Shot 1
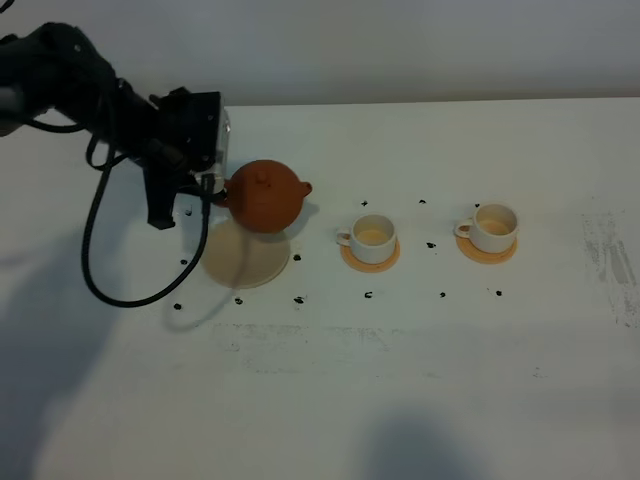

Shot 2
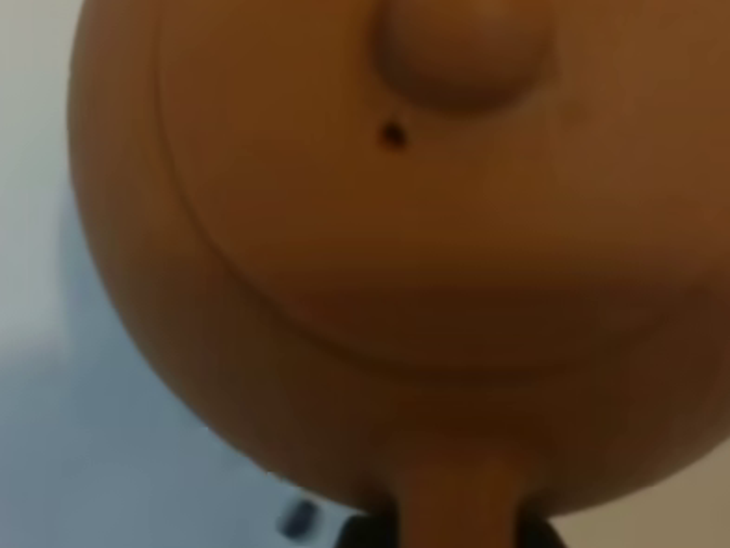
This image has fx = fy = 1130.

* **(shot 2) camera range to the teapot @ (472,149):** 9.1 centimetres
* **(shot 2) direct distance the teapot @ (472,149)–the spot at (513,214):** 0.6 centimetres
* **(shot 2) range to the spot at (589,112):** 9.1 centimetres
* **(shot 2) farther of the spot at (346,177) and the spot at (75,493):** the spot at (75,493)
